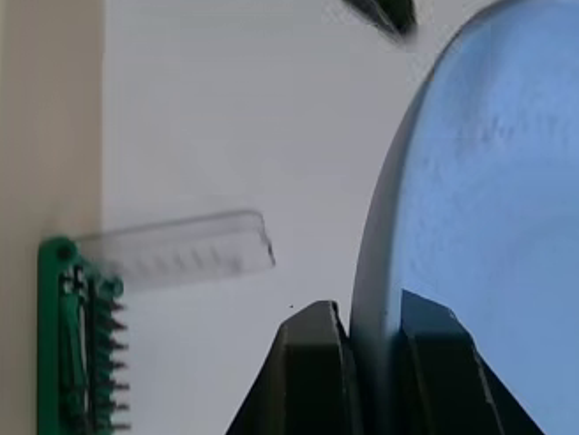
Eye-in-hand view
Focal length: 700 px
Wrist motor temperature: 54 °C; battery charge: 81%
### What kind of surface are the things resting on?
A plain white surface

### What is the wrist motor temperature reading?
The wrist motor temperature is 54 °C.

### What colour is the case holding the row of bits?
Green

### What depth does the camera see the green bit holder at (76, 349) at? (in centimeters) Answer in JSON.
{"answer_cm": 47.6}

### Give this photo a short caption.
Gripper at the rim of a dish

